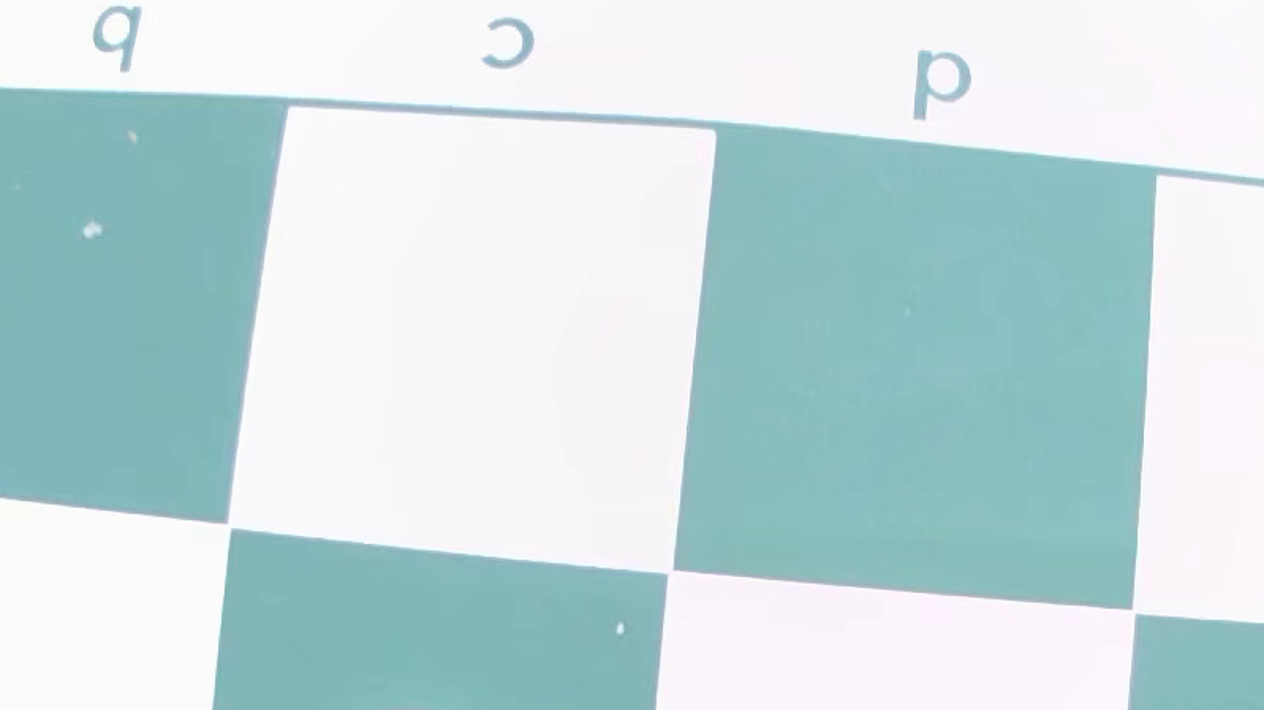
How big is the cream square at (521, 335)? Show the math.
Physical span ≈ 3.8 cm
Opposite edges: (258, 308), (694, 353)
Span in pixels = √((694 - 258)² + (353 - 308)²) = 438 px
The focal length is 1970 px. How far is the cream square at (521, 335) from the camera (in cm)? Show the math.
Depth = focal length × physical span / span in pixels = 1970 × 3.8 / 438 = 17.1 cm
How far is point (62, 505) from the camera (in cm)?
15.7
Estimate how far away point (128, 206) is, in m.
0.161
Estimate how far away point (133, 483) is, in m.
0.157
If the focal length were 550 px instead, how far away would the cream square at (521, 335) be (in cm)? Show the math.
Depth = focal length × physical span / span in pixels = 550 × 3.8 / 438 = 4.8 cm
